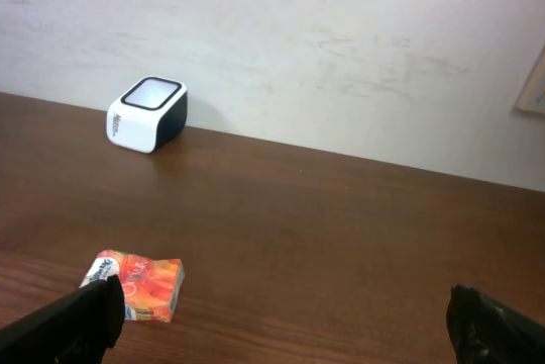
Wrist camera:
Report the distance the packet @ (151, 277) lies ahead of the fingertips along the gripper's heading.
14.4 centimeters
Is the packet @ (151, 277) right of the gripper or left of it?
left
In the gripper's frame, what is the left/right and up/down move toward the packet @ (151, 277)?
left by 10.7 centimeters; down by 11.8 centimeters
